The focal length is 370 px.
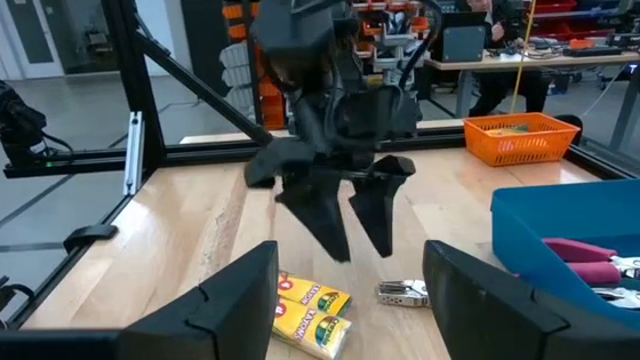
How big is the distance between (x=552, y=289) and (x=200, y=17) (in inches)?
165.54

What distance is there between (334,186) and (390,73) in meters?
2.04

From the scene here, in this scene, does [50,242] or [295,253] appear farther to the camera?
[50,242]

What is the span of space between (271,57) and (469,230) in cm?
31.5

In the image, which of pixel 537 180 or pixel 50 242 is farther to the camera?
pixel 50 242

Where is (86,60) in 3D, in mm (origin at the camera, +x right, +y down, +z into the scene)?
(-3041, -1560, 4783)

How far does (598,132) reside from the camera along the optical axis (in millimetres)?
2885

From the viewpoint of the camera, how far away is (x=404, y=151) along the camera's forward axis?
69.3cm

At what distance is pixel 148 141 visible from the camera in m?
0.65

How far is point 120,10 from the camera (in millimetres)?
570

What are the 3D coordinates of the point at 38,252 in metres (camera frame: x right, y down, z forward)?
(-1.519, 0.388, 1.942)

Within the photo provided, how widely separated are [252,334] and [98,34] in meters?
5.72

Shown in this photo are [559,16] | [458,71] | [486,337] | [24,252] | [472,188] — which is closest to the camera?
[486,337]

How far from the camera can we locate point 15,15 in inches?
175.49

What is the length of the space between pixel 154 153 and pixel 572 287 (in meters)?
0.64

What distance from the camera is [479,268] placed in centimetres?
8.4

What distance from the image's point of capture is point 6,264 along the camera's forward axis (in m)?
1.85

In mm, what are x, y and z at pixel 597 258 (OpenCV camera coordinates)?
(270, 77, 359)

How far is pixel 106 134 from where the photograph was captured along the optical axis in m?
3.18

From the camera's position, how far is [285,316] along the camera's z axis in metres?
0.32

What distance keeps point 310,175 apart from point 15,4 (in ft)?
19.34

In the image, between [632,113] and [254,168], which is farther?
[632,113]

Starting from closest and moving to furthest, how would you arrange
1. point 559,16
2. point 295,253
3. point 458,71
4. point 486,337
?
point 486,337 < point 295,253 < point 458,71 < point 559,16
